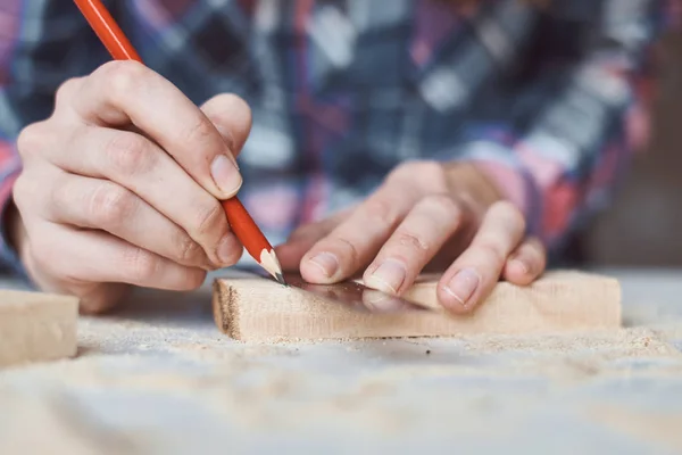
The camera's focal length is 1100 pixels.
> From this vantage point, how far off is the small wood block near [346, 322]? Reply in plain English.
The small wood block near [346, 322] is at a depth of 426 millimeters.
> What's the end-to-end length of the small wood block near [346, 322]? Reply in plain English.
End to end, the small wood block near [346, 322] spans about 160 millimeters.
